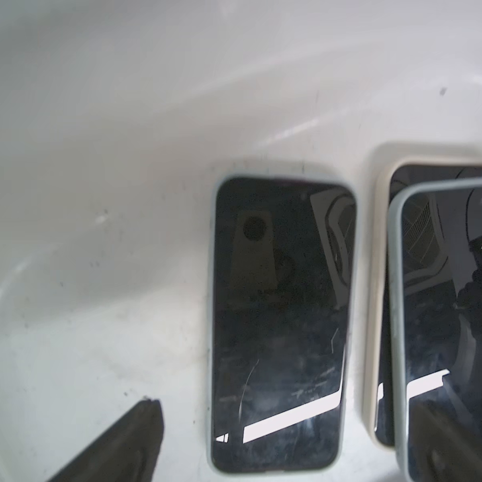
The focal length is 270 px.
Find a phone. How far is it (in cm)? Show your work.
Location: (283, 250)
Edges: (212, 323), (347, 329)
Size in pixels = sqrt((347 - 212)^2 + (329 - 323)^2) = 135 px
Actual size: about 7.0 cm
Distance from the camera = focal length * actual size / size in pixels = 270 * 7.0 / 135 = 14.0 cm
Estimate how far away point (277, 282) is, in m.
0.135
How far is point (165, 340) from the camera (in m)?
0.136
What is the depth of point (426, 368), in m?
0.138
